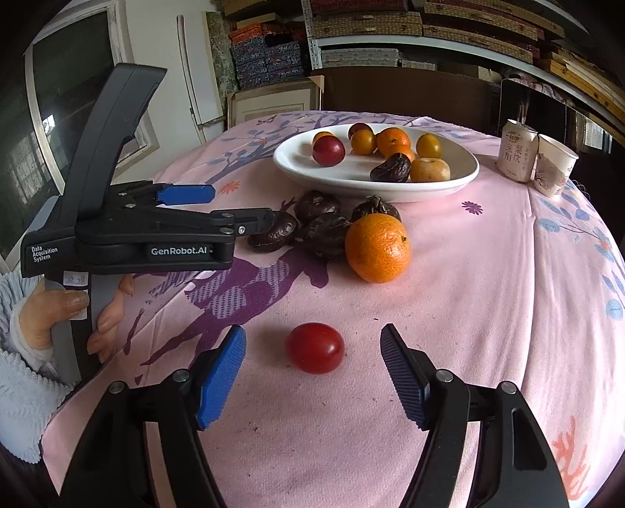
<question>Please give distance of the small red fruit seen at <314, 347> from the spot at pixel <250, 186>.
[1] 24 centimeters [2] 11 centimeters</question>
<answer>[1]</answer>
<question>Between the spot at pixel <168, 151> and the pink tablecloth seen at <488, 312>, which is nearer the lens?
[1] the pink tablecloth seen at <488, 312> [2] the spot at pixel <168, 151></question>
<answer>[1]</answer>
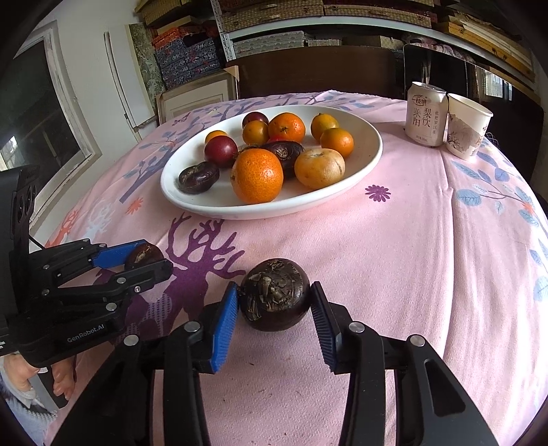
<question>Please give distance of the spot at pixel <324, 270> from the drink can seen at <426, 118>.
[1] 26 centimeters [2] 14 centimeters</question>
<answer>[1]</answer>
<question>Between the drink can seen at <426, 118> and the spot at pixel <324, 270>, which is nearer the lens?
[1] the spot at pixel <324, 270> [2] the drink can seen at <426, 118></question>
<answer>[1]</answer>
